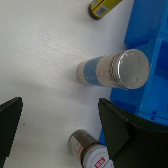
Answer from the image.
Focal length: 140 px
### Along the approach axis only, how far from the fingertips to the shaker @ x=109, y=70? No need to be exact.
The shaker @ x=109, y=70: 6 cm.

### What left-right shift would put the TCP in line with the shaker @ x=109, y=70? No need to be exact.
7 cm right, roughly.

